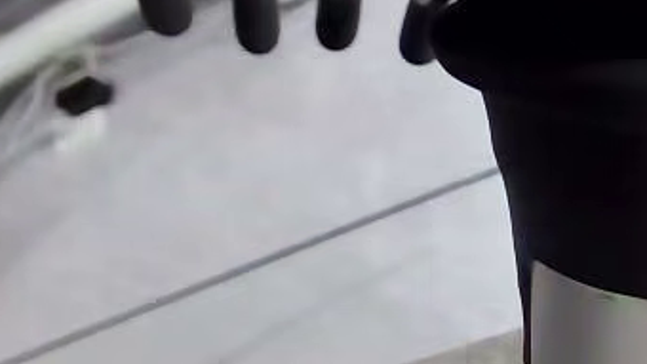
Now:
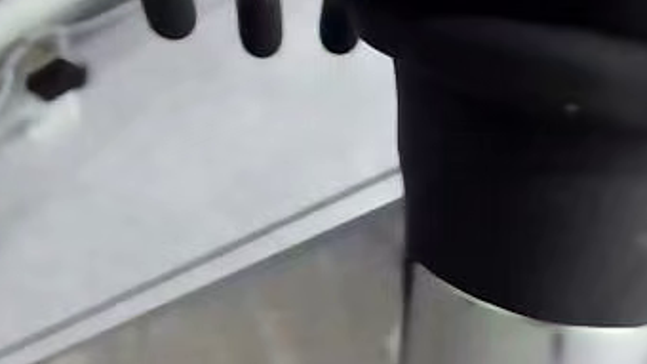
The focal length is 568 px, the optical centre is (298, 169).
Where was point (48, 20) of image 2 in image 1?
[79, 39]
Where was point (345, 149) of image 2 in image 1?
[361, 181]
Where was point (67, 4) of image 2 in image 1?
[99, 25]
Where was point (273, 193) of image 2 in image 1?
[290, 219]
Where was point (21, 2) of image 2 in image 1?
[56, 23]
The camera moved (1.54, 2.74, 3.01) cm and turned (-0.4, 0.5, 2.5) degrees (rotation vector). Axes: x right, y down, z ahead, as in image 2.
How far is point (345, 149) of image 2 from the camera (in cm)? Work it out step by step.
Match in image 1: (361, 181)
Lens distortion: small
With the camera's turn undone = (361, 181) rotated by (0.4, -0.5, -2.5) degrees = (356, 174)
Parallax in y = 174 - 149 = 25 px
Pixels from centre = 174 - 169 = 5 px
Depth = (focal length * move down - pixels from centre * move ahead) / parallax = (568 * 2.74 - 5 * 3.01) / 25 = (1556.32 - 15.05) / 25 = 1541.27 / 25 = 61.7 cm
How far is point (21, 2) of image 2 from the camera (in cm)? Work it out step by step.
Match in image 1: (56, 23)
Lens distortion: small
With the camera's turn undone = (56, 23) rotated by (0.4, -0.5, -2.5) degrees = (43, 29)
Parallax in y = 29 - 2 = 27 px
Pixels from centre = 29 - 169 = -140 px
Depth = (focal length * move down - pixels from centre * move ahead) / parallax = (568 * 2.74 - (-140) * 3.01) / 27 = (1556.32 - (-421.4)) / 27 = 1977.72 / 27 = 73.2 cm
